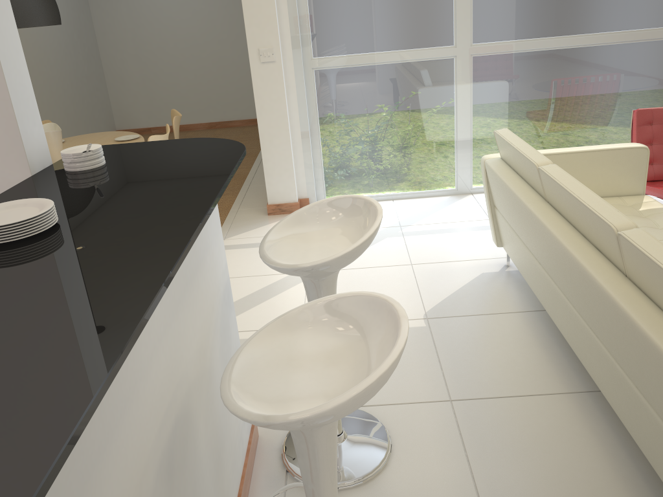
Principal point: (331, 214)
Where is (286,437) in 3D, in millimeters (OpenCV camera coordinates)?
(-186, 918, 2364)

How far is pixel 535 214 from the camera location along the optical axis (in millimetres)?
2539

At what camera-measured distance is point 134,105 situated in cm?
887

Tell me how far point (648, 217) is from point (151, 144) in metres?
2.64

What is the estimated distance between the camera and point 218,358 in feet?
6.21

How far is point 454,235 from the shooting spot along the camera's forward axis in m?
4.23

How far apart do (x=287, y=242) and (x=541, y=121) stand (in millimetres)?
3512

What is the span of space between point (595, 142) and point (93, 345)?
487 cm

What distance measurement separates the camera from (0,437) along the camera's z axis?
721mm

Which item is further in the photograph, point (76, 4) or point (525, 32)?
point (76, 4)

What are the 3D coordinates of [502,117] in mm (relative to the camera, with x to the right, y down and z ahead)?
(1448, -822, 4847)

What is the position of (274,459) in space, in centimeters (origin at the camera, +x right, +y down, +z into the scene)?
(-23, 98, 229)

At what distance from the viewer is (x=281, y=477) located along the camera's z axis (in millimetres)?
2200

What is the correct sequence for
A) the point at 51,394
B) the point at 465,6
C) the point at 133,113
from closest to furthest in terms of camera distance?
the point at 51,394
the point at 465,6
the point at 133,113

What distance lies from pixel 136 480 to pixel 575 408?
1921mm

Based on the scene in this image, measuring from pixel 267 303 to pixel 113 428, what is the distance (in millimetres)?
2429

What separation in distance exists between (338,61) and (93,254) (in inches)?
146

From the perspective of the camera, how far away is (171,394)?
141 cm

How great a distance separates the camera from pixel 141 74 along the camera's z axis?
8.70 m

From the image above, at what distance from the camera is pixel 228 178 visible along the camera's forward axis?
1764 mm

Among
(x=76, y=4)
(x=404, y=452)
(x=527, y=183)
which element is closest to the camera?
(x=404, y=452)

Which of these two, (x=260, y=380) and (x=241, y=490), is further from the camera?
(x=241, y=490)

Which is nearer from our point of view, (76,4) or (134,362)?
(134,362)
